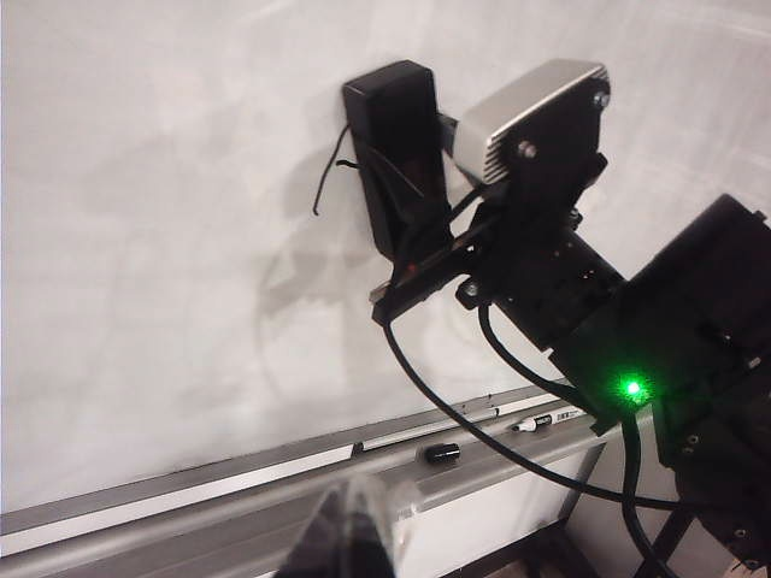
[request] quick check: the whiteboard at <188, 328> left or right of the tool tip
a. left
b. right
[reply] a
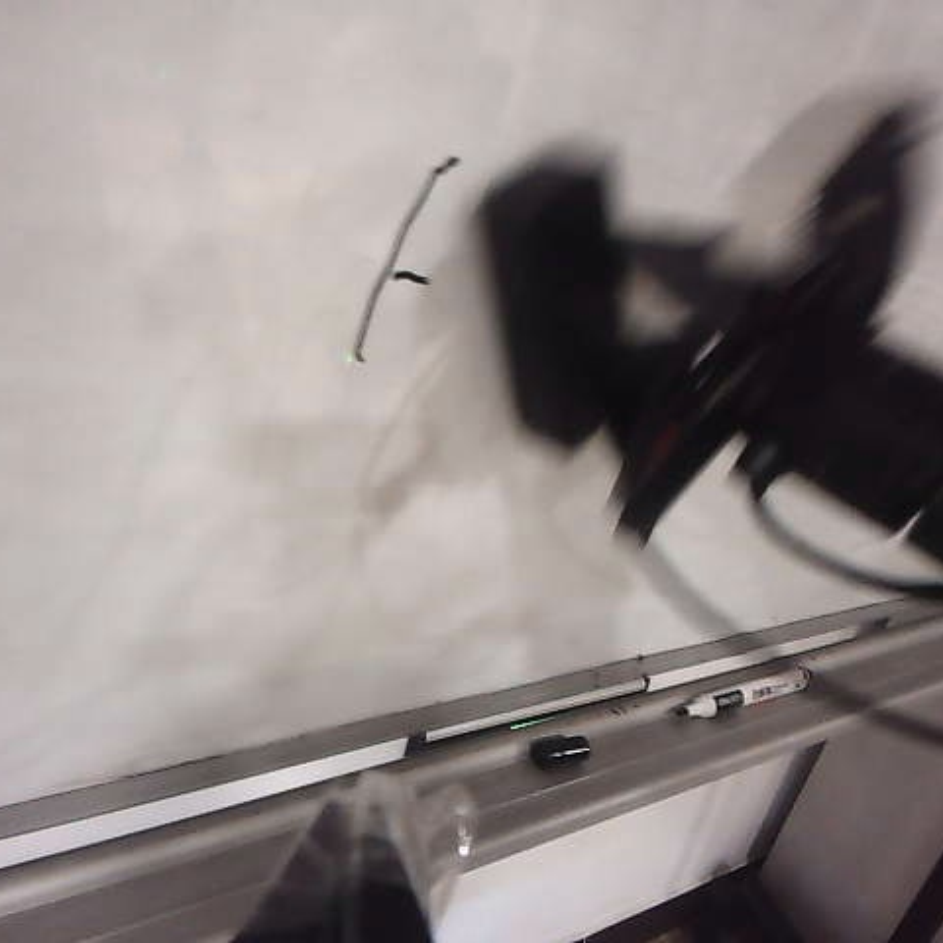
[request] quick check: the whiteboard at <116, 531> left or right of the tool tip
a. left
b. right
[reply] a
